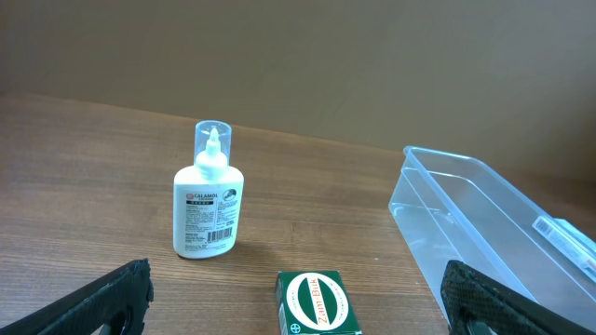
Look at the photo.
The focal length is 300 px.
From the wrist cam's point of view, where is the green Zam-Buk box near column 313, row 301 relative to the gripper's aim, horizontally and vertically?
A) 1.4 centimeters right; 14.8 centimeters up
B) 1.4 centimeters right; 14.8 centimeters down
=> B)
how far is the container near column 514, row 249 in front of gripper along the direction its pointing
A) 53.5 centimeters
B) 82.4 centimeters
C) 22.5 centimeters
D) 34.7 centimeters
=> C)
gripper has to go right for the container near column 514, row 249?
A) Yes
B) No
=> A)
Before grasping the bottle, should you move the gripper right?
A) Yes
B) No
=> B)
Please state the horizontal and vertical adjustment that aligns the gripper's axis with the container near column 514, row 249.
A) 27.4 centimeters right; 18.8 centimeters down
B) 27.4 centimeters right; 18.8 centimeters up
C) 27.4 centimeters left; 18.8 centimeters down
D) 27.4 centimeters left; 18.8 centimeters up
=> A)
